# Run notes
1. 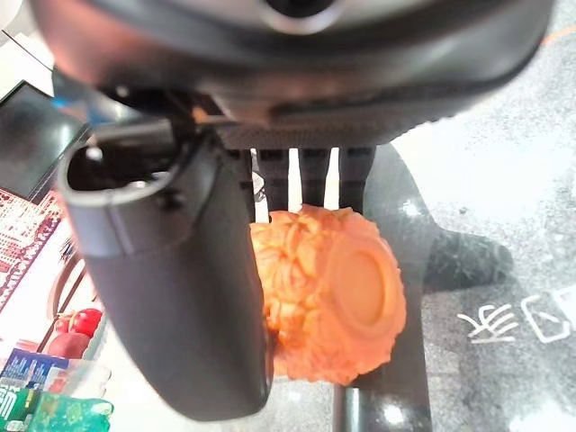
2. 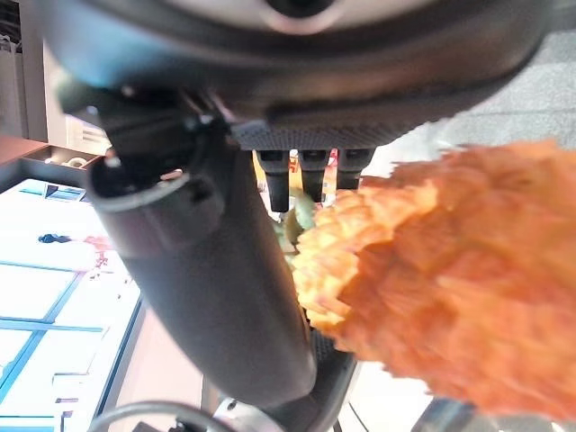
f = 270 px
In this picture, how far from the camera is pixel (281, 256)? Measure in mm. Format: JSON {"value_mm": 88}
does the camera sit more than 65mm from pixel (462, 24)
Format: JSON {"value": false}
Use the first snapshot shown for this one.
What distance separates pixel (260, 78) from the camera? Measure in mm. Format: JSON {"value_mm": 50}
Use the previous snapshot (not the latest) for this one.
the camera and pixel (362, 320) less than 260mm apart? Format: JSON {"value": true}
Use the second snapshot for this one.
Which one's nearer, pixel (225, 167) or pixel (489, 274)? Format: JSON {"value": "pixel (225, 167)"}
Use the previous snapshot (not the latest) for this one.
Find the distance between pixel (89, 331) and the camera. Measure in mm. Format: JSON {"value_mm": 509}
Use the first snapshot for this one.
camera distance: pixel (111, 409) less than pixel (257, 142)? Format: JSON {"value": false}
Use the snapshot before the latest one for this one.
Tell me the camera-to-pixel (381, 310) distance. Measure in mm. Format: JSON {"value_mm": 122}
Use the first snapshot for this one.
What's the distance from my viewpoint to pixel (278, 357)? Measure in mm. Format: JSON {"value_mm": 94}
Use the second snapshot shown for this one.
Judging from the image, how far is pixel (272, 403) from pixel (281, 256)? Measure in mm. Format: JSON {"value_mm": 81}
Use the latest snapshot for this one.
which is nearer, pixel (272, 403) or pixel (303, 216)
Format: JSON {"value": "pixel (272, 403)"}
